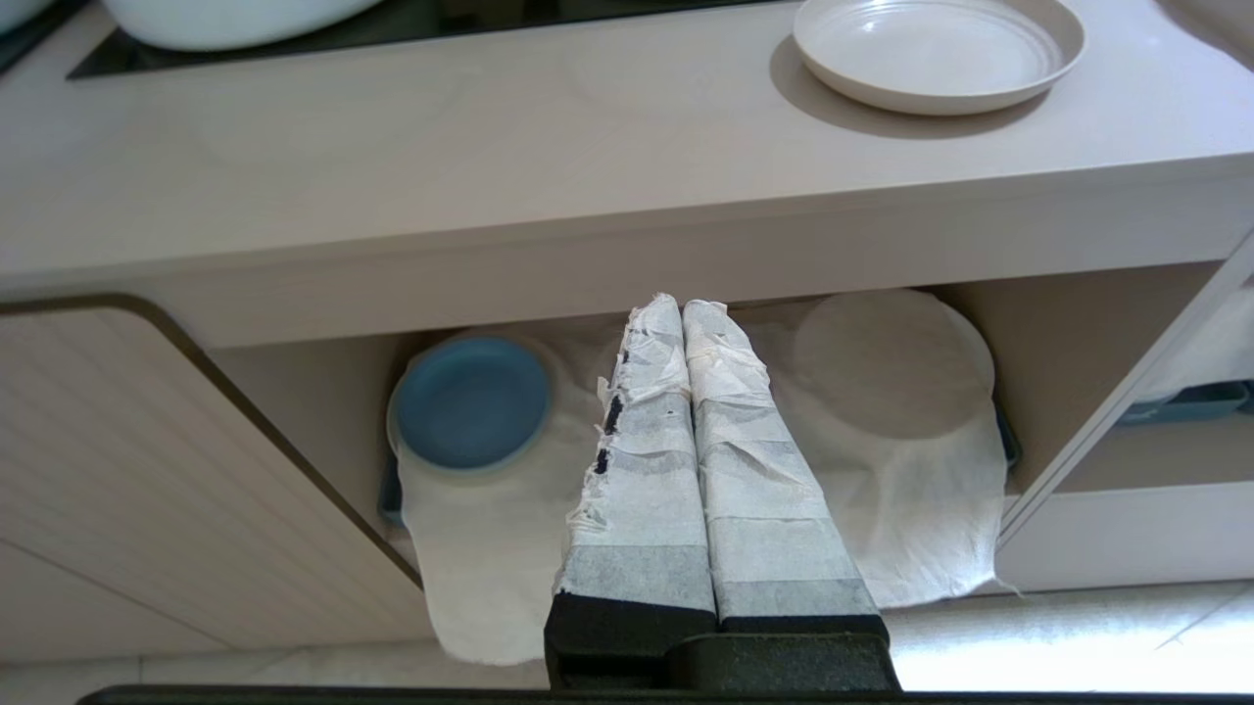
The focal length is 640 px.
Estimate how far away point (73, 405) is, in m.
0.528
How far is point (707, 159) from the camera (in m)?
0.427
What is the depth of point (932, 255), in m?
0.448
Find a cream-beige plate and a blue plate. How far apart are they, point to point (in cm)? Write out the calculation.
Cream-beige plate: pixel (929, 57), depth ≈ 48.9 cm
Blue plate: pixel (472, 393), depth ≈ 85.4 cm
Gap across the image ≈ 52.2 cm
Depth gap = 85.4 − 48.9 = 36.5 cm
Total distance = √(gap across the image² + depth gap²) = √(52.2² + 36.5²) = 63.7 cm
